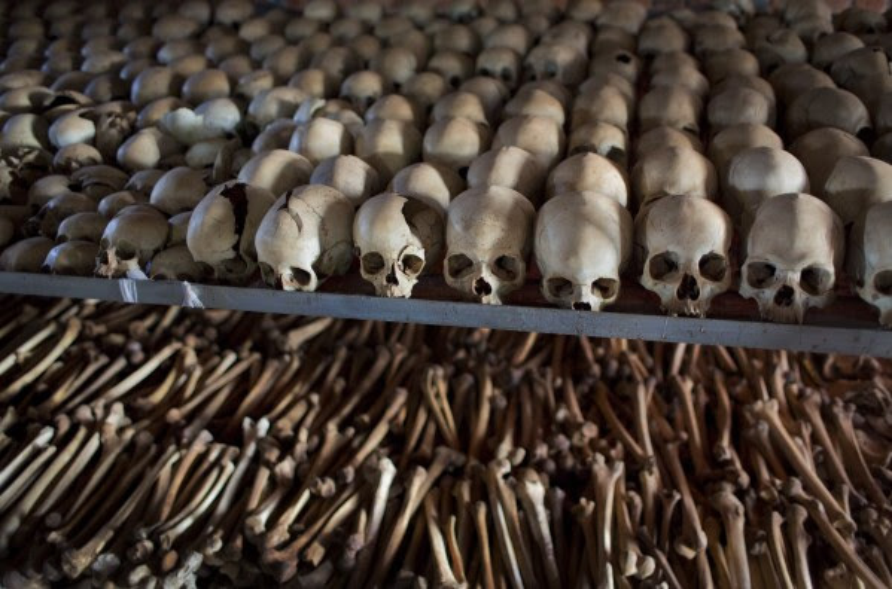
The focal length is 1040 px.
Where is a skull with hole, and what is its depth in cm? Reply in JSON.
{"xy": [792, 256], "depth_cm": 135.8}
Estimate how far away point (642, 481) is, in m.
1.64
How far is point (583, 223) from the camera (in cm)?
141.1
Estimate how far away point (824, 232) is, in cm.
136.0
